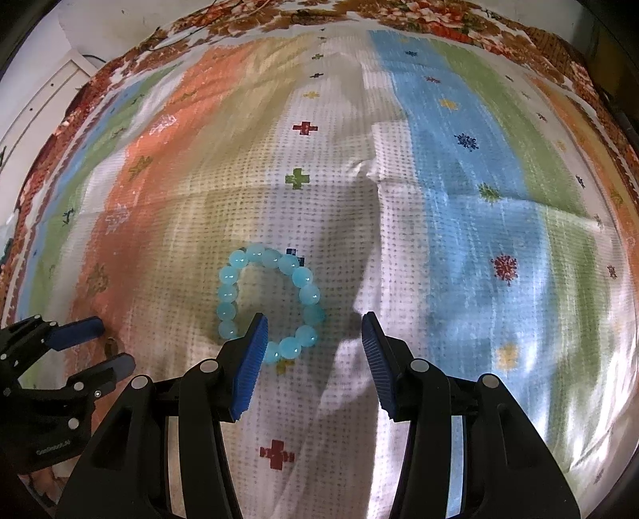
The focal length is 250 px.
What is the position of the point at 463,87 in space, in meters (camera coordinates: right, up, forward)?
(0.181, 0.218, 0.208)

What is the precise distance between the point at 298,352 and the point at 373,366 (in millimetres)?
43

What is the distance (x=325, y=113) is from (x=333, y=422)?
22.9 cm

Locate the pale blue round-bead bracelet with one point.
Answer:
[267, 303]

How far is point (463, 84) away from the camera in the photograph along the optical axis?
211mm

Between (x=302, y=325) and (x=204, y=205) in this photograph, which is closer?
(x=302, y=325)

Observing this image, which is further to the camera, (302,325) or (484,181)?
(484,181)

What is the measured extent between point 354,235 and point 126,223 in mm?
206

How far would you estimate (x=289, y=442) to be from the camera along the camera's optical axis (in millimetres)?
107

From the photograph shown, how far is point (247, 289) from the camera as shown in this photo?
5.52 inches

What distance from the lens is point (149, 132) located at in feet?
0.75

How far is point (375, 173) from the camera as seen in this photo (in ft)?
0.51

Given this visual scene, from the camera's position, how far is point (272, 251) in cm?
14.5

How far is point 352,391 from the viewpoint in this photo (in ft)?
0.38

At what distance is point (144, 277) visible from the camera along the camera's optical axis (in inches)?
6.01

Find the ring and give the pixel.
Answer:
(110, 344)

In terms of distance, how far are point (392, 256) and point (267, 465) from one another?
14.3 cm

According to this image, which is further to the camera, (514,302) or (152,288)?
(152,288)

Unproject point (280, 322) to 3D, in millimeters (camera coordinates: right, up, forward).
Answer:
(-21, -34, 132)
